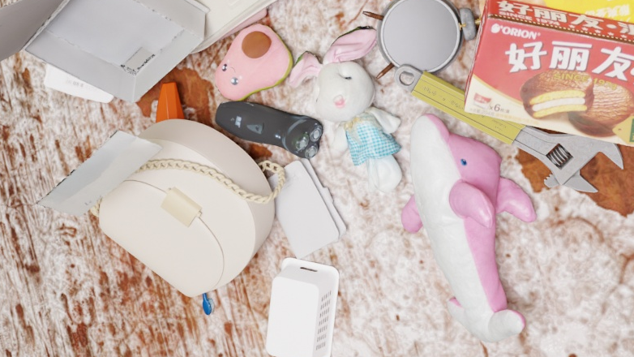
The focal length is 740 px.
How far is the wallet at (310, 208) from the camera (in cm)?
95.6
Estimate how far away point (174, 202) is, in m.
0.894
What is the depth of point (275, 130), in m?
0.917
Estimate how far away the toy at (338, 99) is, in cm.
88.5
